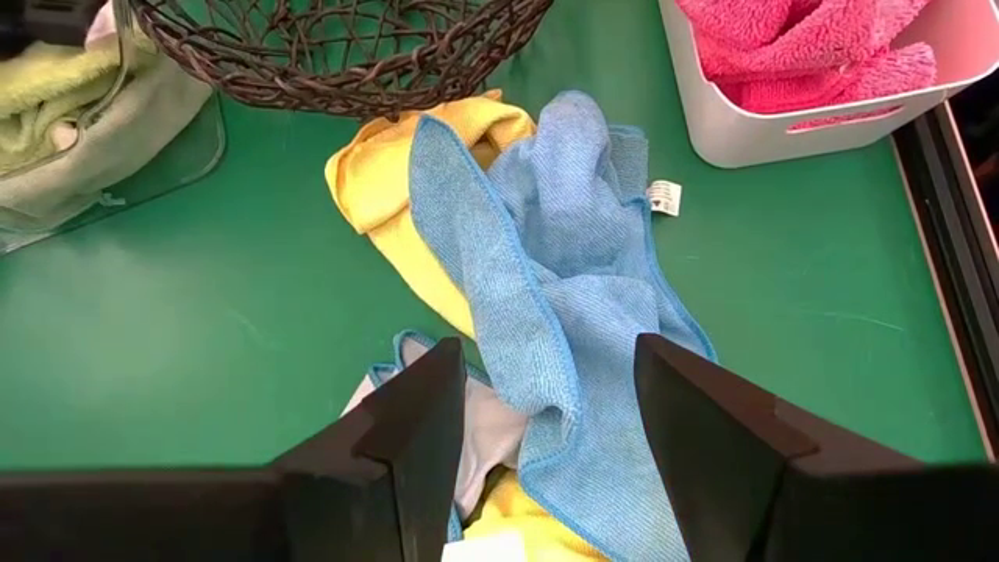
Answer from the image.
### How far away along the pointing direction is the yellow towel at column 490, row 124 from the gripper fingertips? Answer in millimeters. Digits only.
221

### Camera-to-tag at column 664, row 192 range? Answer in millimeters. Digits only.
329

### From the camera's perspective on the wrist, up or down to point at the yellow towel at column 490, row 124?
up

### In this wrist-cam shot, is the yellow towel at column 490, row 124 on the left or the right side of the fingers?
left

